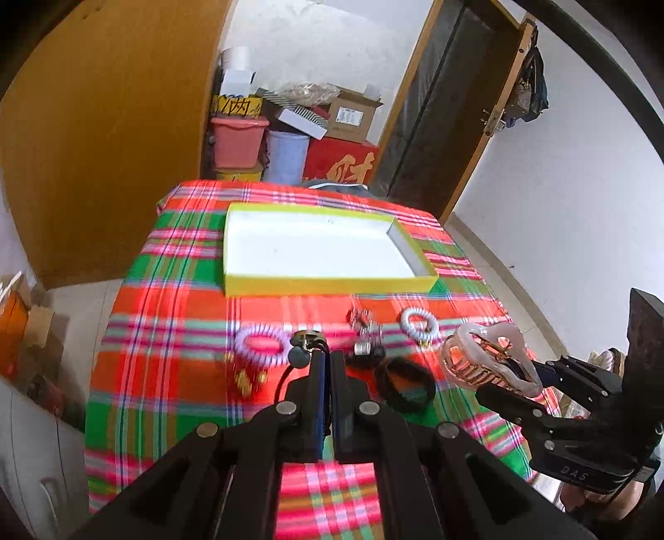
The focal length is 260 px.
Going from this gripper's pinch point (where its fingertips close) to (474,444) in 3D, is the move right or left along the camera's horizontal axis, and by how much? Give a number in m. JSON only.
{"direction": "right", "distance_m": 0.044}

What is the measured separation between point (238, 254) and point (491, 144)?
2.195m

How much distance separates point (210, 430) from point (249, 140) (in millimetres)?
1005

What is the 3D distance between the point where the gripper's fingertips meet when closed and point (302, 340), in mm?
19

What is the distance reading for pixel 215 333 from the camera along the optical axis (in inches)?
8.89

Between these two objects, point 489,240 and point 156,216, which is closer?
point 156,216

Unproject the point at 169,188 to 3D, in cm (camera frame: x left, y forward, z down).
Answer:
(48.1, 61.3, -30.5)

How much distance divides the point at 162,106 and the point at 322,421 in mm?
758

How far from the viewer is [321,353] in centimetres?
11.9

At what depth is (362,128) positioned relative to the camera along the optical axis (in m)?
1.084

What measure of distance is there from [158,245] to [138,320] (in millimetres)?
123

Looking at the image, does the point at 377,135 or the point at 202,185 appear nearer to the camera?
the point at 202,185

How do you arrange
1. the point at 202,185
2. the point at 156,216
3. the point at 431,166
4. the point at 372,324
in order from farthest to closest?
the point at 431,166 → the point at 156,216 → the point at 202,185 → the point at 372,324

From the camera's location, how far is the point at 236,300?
0.854 feet

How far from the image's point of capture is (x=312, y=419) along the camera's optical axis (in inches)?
3.01

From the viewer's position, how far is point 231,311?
249 mm

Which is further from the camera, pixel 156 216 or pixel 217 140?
pixel 217 140

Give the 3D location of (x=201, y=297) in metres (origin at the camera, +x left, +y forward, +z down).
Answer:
(0.137, 0.248, 0.008)

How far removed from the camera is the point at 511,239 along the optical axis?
5.093 feet

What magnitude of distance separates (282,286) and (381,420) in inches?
8.39

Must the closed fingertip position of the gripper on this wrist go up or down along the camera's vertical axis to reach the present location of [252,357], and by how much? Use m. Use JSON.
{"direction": "down", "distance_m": 0.023}

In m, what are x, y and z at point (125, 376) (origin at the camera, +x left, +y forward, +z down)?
(0.181, 0.163, 0.077)

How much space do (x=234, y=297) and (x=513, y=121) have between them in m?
1.954

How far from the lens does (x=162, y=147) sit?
20.07 inches

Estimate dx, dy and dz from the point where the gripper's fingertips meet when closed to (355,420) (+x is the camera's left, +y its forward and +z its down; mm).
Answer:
(-9, -53, 9)

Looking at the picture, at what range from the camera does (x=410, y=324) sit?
308 millimetres

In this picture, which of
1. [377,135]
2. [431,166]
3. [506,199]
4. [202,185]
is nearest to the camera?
[202,185]
